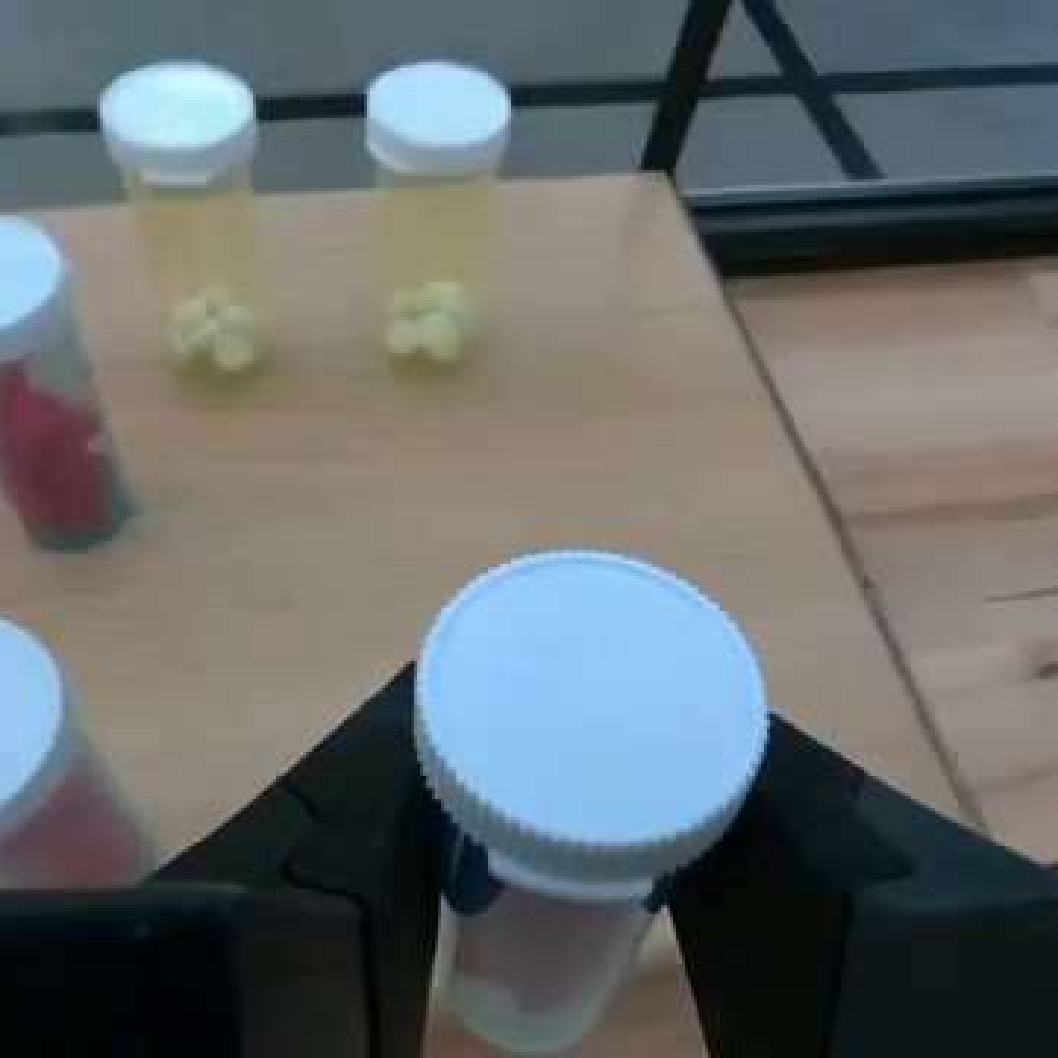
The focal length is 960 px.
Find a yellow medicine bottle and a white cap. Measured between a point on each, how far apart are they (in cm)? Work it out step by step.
Yellow medicine bottle: pixel (177, 104), depth: about 16.7 cm
White cap: pixel (589, 677), depth: about 7.7 cm
Offset in the image plane: about 10.6 cm
Depth offset = 16.7 - 7.7 = 9.0 cm
Straight-line distance = sqrt(offset in the image plane^2 + depth offset^2) = sqrt(10.6^2 + 9.0^2) = 13.9 cm
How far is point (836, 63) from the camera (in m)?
2.014
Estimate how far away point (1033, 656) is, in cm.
24.4
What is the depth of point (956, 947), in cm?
4.8
